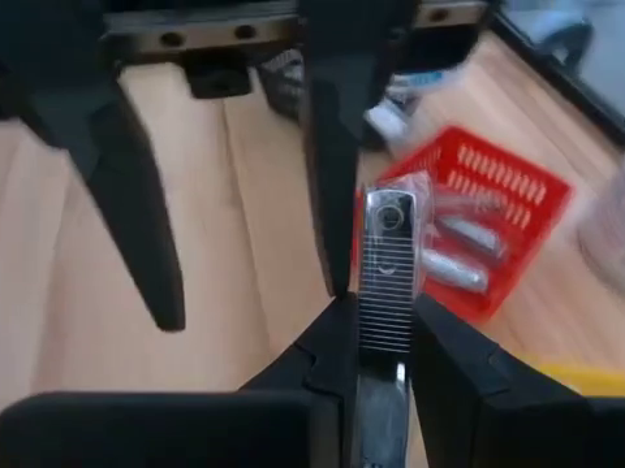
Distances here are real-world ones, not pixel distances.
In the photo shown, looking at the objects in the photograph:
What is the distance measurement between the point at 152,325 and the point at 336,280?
214 millimetres

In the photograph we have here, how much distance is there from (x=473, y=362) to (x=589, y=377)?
185 mm

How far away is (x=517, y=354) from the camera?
26.8 centimetres

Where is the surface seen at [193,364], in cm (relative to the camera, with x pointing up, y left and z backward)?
(-8.0, 7.2, -26.6)

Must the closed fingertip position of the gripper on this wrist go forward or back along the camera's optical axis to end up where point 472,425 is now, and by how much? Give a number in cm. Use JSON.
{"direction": "back", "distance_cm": 4.6}

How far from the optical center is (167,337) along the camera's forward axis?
278mm

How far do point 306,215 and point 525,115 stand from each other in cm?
28.6

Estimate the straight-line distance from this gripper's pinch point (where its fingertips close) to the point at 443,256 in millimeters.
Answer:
215

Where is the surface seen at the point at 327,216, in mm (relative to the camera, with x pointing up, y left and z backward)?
(4, -4, -105)

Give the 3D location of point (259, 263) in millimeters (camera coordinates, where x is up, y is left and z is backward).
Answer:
(-22, 38, -317)

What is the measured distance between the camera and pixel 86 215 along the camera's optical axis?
0.348 metres

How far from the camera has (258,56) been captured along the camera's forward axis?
0.137 meters

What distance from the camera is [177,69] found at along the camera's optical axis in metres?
0.492

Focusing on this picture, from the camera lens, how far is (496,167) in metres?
0.326

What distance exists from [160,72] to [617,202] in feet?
1.525

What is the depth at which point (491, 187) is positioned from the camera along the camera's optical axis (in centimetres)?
33.5

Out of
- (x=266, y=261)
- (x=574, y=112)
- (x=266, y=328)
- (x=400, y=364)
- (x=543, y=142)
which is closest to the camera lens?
(x=400, y=364)

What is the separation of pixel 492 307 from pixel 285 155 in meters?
0.239

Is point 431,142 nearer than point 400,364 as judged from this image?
No

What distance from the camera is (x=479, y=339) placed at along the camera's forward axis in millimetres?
75

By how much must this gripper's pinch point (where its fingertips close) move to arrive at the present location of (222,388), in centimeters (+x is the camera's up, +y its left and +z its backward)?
(-7.3, 7.3, -14.8)

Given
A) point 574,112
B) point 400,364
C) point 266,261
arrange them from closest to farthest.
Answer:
point 400,364 < point 266,261 < point 574,112

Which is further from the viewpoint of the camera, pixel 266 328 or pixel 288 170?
pixel 288 170

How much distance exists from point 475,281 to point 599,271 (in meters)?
0.108

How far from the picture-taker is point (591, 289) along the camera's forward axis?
0.985 ft

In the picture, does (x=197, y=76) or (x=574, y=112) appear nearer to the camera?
(x=197, y=76)

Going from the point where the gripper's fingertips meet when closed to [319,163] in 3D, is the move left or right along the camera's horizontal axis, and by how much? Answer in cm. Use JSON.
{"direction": "left", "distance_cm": 1.8}
